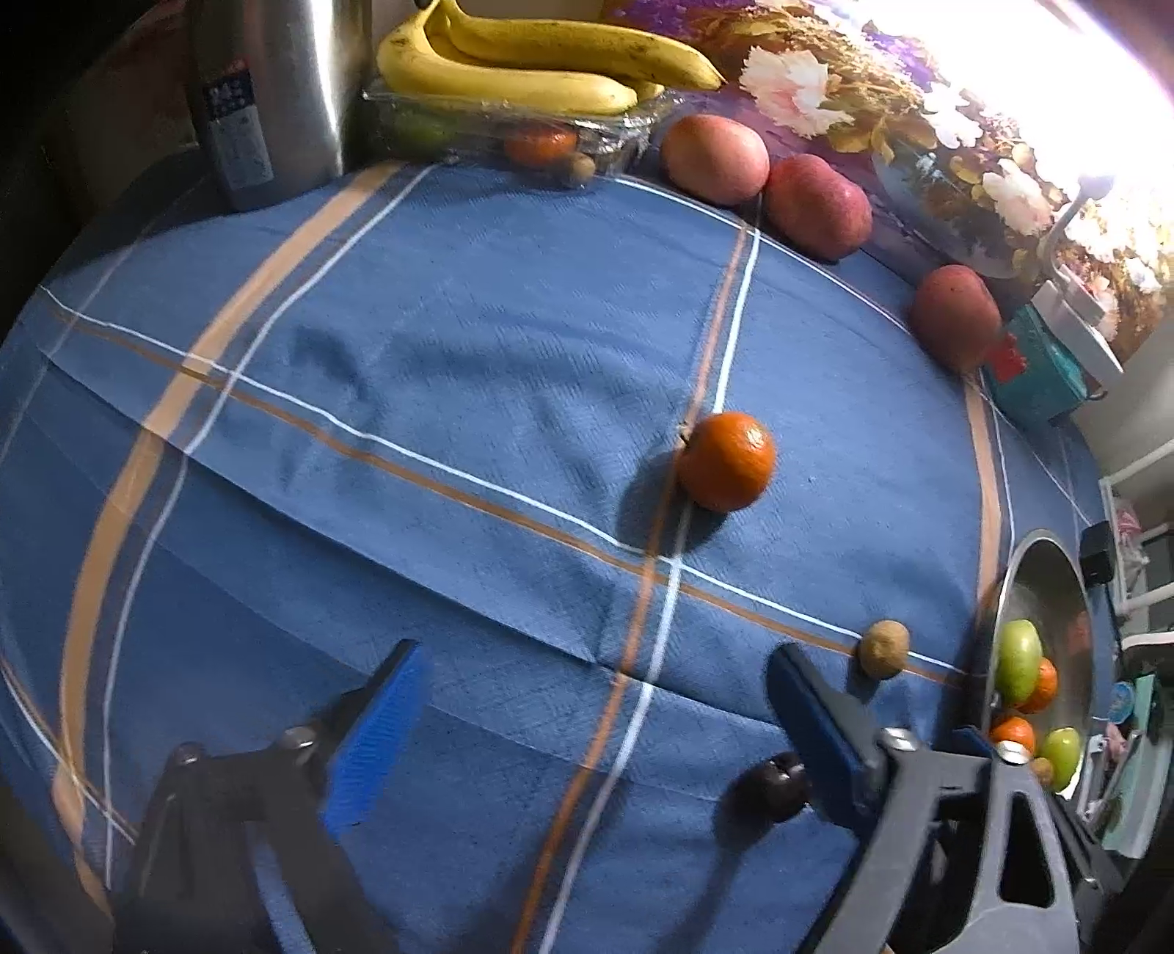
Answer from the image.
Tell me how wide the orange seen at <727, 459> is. 1.2 inches.
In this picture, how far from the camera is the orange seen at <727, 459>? 5.6 inches.
